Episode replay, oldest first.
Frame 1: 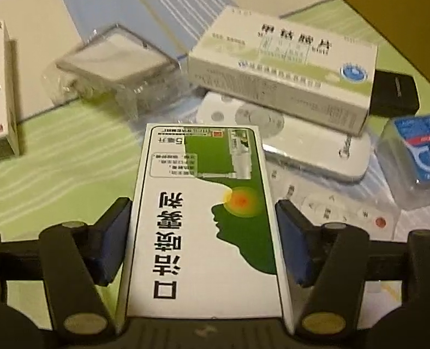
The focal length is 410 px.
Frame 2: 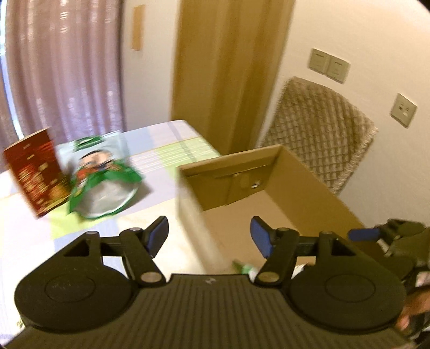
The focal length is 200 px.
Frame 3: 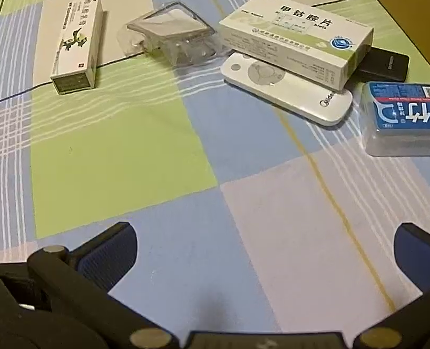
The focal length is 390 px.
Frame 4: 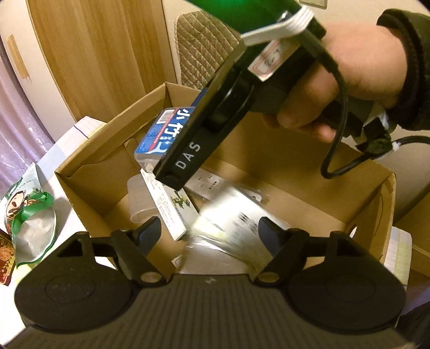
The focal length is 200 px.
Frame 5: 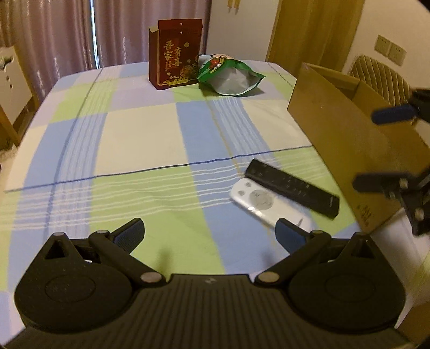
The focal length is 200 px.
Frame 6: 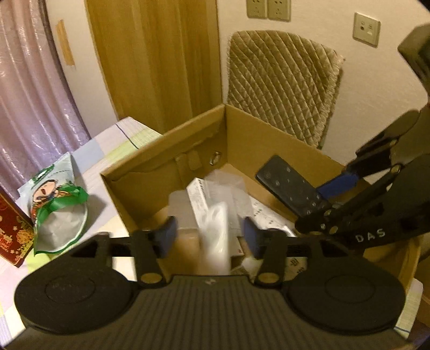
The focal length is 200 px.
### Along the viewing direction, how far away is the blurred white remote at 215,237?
23.2 cm

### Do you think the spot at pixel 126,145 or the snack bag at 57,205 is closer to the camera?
the snack bag at 57,205

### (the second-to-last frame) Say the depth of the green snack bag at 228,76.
39.7 cm

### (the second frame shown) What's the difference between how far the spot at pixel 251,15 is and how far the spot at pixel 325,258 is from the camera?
44.1 cm

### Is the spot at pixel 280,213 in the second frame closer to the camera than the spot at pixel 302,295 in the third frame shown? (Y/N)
N

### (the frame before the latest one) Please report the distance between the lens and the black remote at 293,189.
25.3 cm

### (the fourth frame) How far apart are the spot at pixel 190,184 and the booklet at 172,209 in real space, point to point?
5.5 cm

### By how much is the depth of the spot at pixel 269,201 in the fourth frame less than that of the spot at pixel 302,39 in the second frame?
32.9 cm

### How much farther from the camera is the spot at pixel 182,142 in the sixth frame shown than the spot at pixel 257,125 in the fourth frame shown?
4.2 cm

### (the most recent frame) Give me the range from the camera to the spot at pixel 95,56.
39.9 cm

